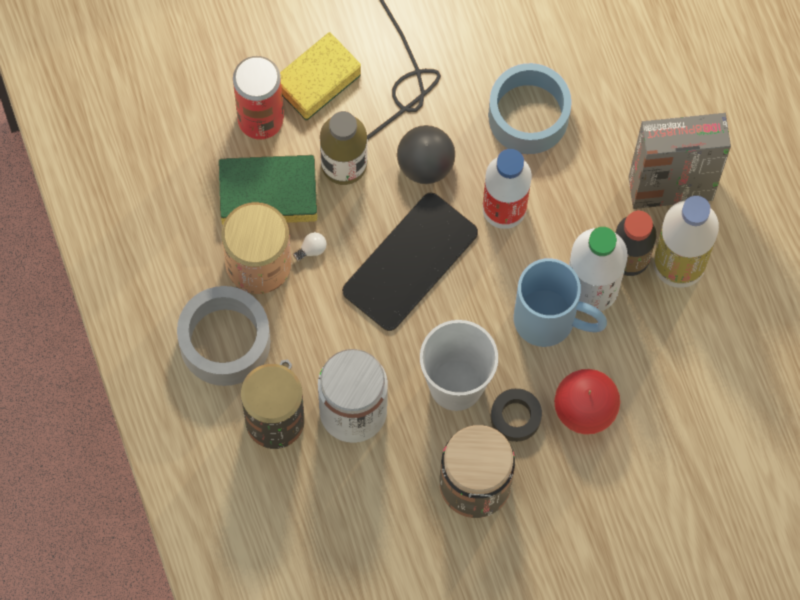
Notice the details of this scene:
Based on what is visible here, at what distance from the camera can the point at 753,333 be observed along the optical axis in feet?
11.194

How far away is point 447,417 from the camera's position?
11.089 feet

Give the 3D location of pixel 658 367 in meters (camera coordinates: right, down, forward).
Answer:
(0.289, 0.075, 3.399)

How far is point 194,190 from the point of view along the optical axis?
3456 mm

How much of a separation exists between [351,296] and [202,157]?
9.43 inches

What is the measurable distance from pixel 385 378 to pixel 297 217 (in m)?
0.254

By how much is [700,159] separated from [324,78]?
450 millimetres

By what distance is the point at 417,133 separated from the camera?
3.413 meters

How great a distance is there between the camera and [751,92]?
11.472 ft

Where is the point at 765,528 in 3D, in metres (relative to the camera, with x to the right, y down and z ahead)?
(0.402, 0.251, 3.346)

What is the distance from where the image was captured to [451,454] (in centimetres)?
324.6

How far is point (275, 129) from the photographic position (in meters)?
3.457

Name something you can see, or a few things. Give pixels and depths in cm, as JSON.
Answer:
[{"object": "box", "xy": [678, 159], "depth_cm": 330.5}, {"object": "bulb", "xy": [311, 246], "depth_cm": 341.2}]

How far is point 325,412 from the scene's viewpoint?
10.817 feet

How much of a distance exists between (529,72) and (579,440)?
42.6 cm

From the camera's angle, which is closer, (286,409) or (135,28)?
(286,409)
